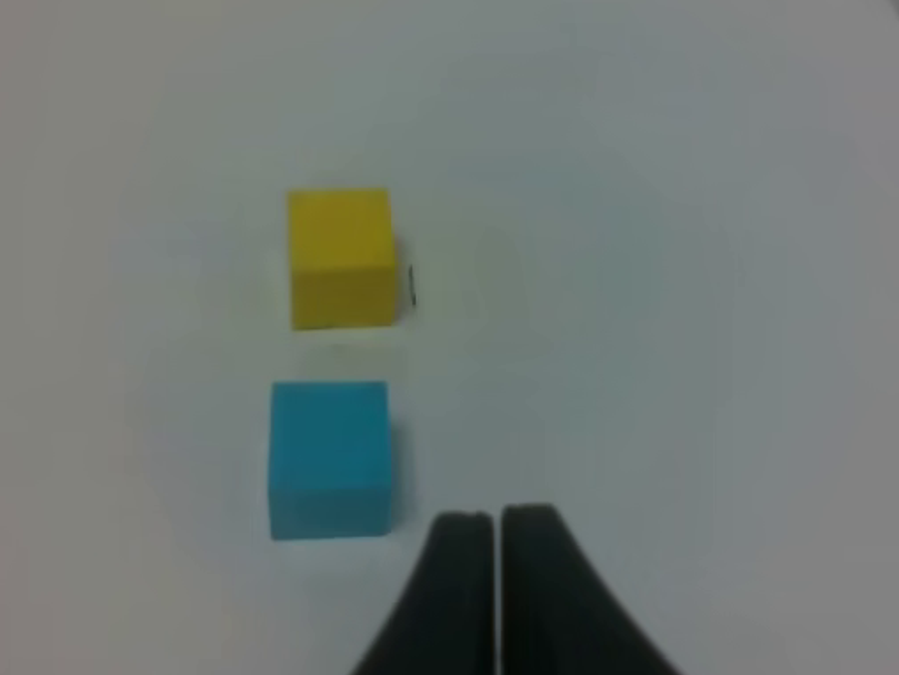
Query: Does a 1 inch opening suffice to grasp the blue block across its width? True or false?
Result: false
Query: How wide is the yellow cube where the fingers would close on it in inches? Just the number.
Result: 1.5
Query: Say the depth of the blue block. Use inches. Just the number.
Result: 13.5
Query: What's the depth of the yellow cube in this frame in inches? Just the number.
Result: 15.3
